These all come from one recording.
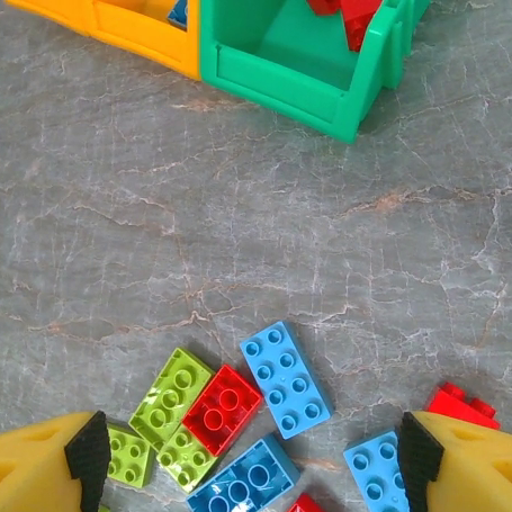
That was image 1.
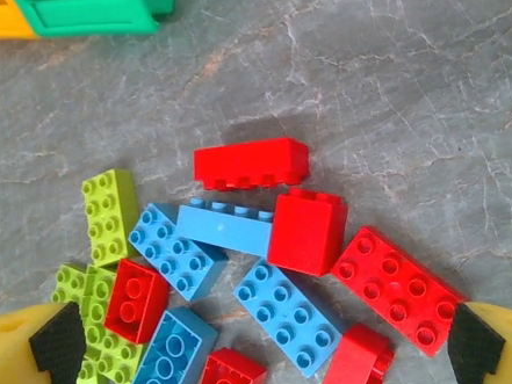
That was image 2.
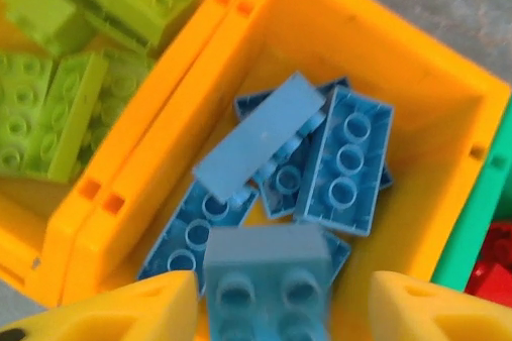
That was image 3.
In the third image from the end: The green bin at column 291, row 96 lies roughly 23.0 cm from the fingertips.
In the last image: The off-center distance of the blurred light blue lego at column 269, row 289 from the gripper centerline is 0.3 cm to the left.
